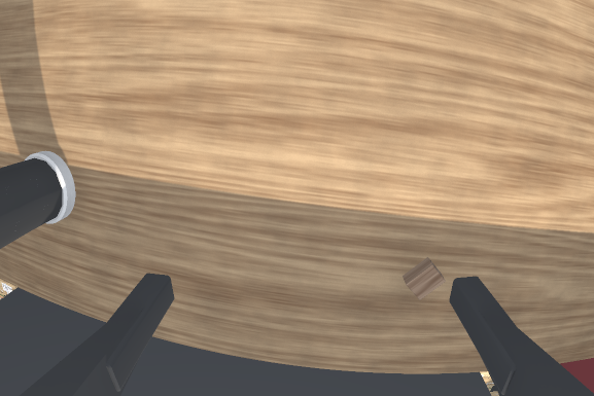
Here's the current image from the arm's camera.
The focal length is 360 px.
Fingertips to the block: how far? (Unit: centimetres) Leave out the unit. 28.3
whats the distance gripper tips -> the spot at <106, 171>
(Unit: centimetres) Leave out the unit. 34.8
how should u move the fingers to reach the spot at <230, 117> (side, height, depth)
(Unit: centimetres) 8.2 left, then 3.1 up, then 25.3 forward
